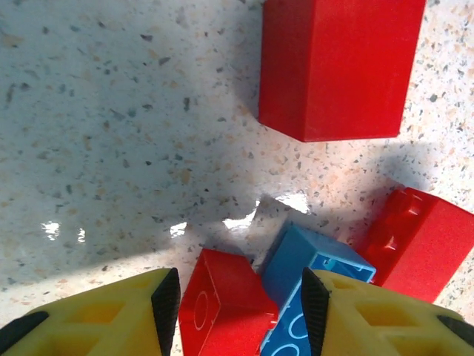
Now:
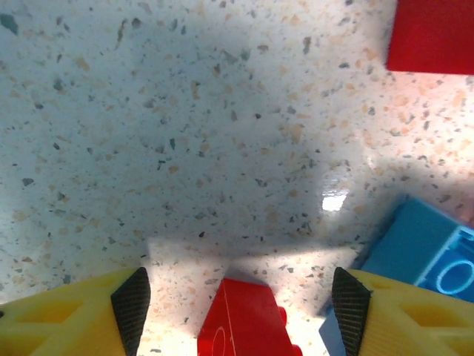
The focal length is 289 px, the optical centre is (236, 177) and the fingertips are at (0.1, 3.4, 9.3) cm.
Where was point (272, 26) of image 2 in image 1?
[153, 89]
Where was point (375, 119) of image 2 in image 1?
[255, 161]
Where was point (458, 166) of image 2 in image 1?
[331, 196]
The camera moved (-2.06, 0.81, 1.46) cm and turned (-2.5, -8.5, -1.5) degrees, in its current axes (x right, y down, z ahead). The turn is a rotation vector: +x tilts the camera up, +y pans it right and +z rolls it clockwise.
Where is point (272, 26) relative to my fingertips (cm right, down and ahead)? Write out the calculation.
Match in image 1: (153, 89)
Lens distortion: small
Without the rotation = (153, 89) rotated by (2.5, 8.5, 1.5) degrees = (199, 76)
Disparity in x = 199 - 272 = -73 px
Pixels from centre = 199 - 236 = -37 px
Depth = (focal length * move right - pixels from centre * move ahead) / disparity = (289 * (-2.06) - (-37) * 1.46) / (-73) = (-595.34 - (-54.02)) / (-73) = -541.32 / (-73) = 7.4 cm
Right of the camera = (x - centre x) * depth / focal length = (272 - 236) * 7.4 / 289 = 0.9 cm
Down from the camera = (y - centre y) * depth / focal length = (26 - 177) * 7.4 / 289 = -3.9 cm
Offset = (right, down, depth) - fingertips = (0.9, -3.9, 7.4) - (0.1, 3.4, 9.3) = (0.8, -7.3, -1.9) cm
Between the fingers? no
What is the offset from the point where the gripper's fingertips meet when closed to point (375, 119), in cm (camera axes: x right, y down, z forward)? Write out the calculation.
Match in image 1: (255, 161)
Lens distortion: small
Without the rotation = (255, 161) rotated by (2.5, 8.5, 1.5) degrees = (300, 149)
Disparity in x = 300 - 375 = -75 px
Pixels from centre = 300 - 236 = 64 px
Depth = (focal length * move right - pixels from centre * move ahead) / disparity = (289 * (-2.06) - 64 * 1.46) / (-75) = (-595.34 - 93.44) / (-75) = -688.78 / (-75) = 9.2 cm
Right of the camera = (x - centre x) * depth / focal length = (375 - 236) * 9.2 / 289 = 4.4 cm
Down from the camera = (y - centre y) * depth / focal length = (119 - 177) * 9.2 / 289 = -1.8 cm
Offset = (right, down, depth) - fingertips = (4.4, -1.8, 9.2) - (0.1, 3.4, 9.3) = (4.3, -5.2, -0.1) cm
Between the fingers? no
